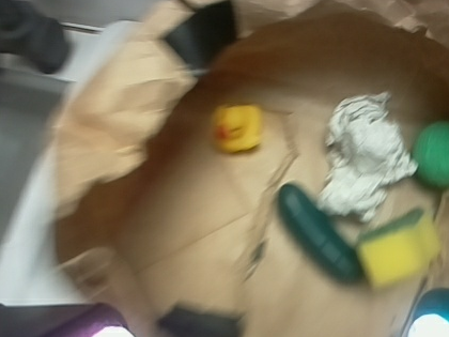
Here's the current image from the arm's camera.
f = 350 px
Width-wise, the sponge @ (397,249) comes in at 3 centimetres.
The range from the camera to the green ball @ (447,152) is 20 centimetres.
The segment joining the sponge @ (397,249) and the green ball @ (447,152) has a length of 7 centimetres.
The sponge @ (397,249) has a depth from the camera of 18 centimetres.
